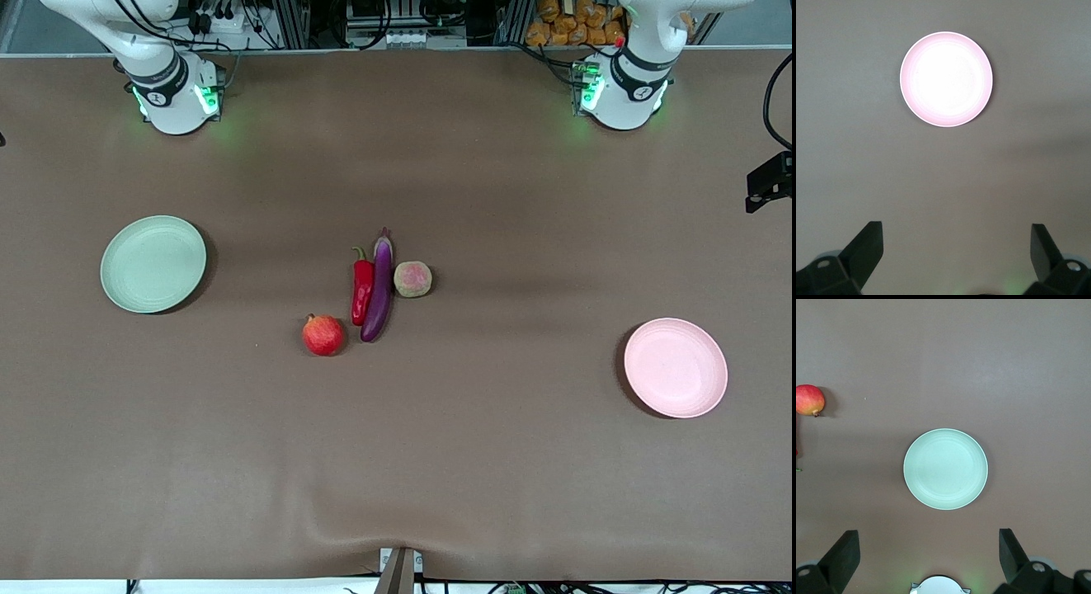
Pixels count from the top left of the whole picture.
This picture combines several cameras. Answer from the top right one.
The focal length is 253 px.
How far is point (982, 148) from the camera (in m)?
0.590
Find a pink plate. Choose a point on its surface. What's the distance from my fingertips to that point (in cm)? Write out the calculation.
Where the fingertips would meet: pixel (956, 238), depth ≈ 16.4 cm
Pink plate: pixel (945, 78), depth ≈ 55.0 cm
Forward = object depth - fingertip depth = 55.0 - 16.4 = 38.6 cm
Right of the fingertips ≈ -4.9 cm
Down from the fingertips ≈ -20.4 cm
Distance = sqrt(forward^2 + right^2 + down^2) = sqrt(38.6^2 + (-4.9)^2 + (-20.4)^2) = 43.9 cm
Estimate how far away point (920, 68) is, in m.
0.544
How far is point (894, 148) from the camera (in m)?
0.593
